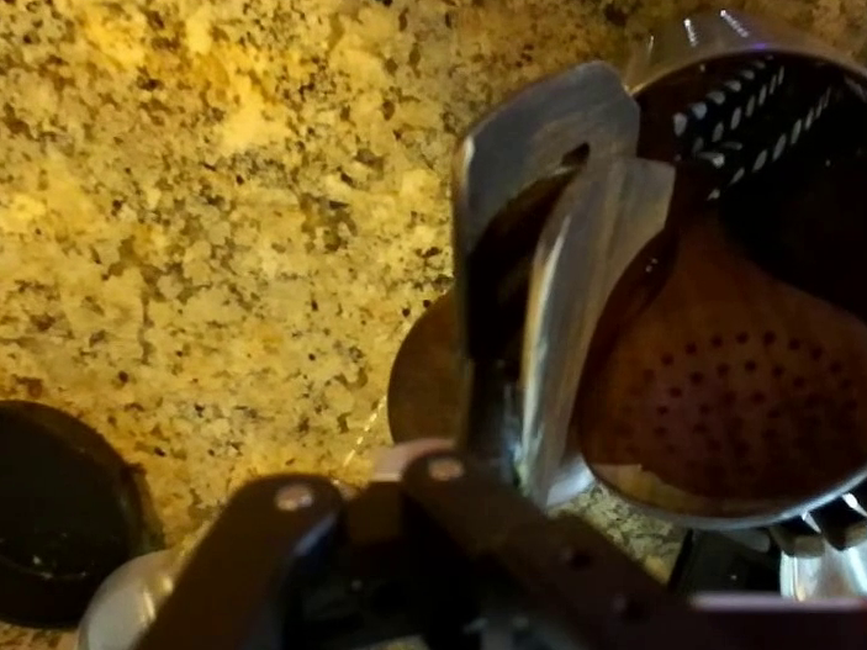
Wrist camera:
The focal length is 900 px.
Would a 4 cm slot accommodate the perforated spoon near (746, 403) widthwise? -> no
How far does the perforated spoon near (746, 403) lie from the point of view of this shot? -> 233 mm
